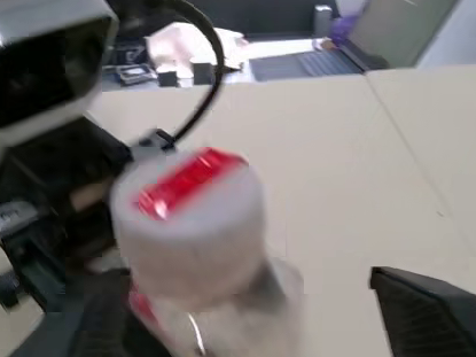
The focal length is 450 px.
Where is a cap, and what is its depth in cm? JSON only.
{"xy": [187, 210], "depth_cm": 10.0}
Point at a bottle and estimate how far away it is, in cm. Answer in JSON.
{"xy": [220, 302], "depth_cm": 10.9}
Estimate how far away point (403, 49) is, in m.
0.856
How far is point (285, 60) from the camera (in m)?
1.029
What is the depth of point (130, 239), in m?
0.102
